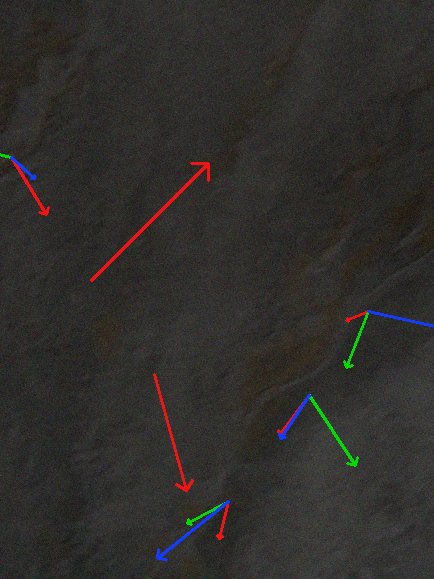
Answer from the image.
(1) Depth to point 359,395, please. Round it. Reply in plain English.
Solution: 0.19 m from the camera.
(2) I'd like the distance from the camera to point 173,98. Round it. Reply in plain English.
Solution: Roughly 0.18 m.
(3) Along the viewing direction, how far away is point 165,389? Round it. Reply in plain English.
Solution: Around 0.19 m.
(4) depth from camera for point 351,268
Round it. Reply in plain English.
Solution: Close to 0.18 m.
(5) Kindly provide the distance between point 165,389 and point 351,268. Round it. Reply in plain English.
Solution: Somewhere around 0.05 m.
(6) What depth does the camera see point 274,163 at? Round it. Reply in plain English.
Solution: I'd estimate 0.18 m.
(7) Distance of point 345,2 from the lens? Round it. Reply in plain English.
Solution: The camera is 0.18 m from point 345,2.
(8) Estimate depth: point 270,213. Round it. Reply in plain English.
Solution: The camera is 0.18 m from point 270,213.
